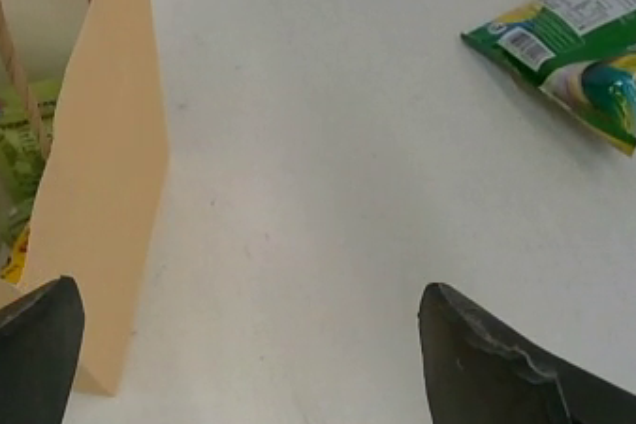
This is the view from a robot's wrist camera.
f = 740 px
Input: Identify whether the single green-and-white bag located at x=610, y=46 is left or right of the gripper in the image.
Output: I'd say right.
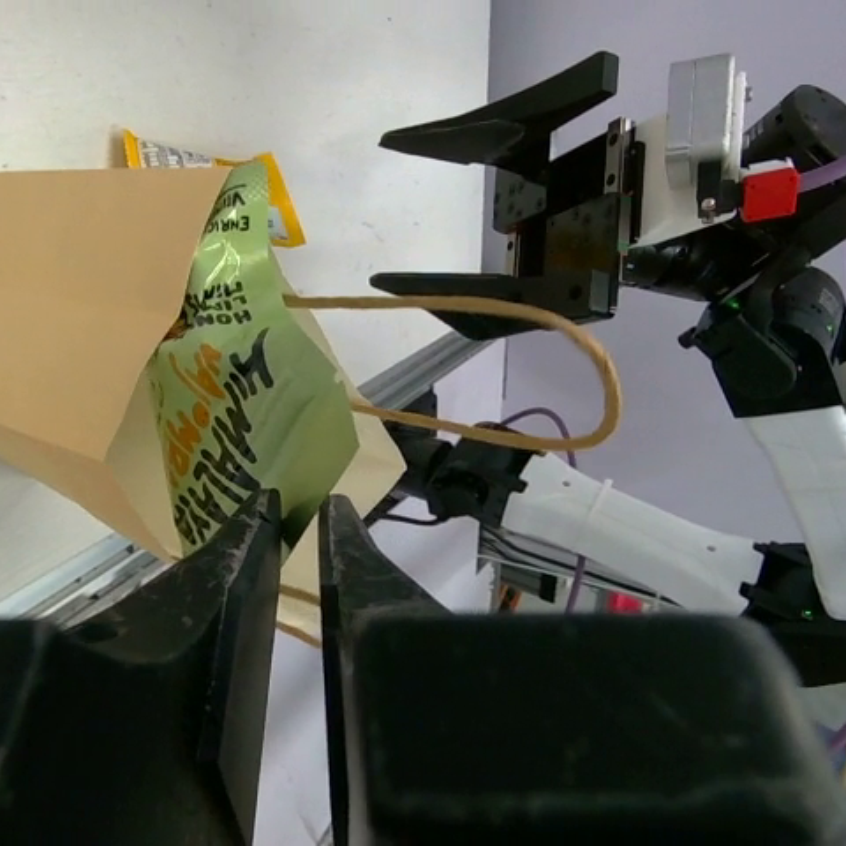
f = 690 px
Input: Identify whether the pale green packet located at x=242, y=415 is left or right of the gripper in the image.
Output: I'd say left.
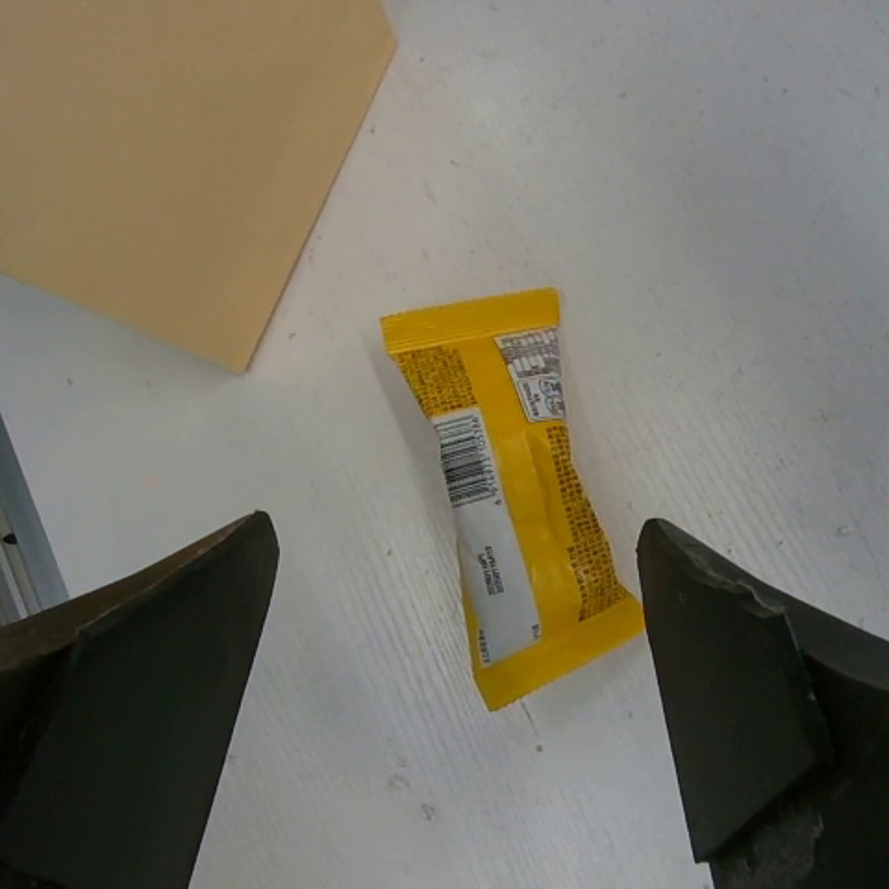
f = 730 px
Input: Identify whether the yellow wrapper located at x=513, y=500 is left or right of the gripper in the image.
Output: I'd say right.
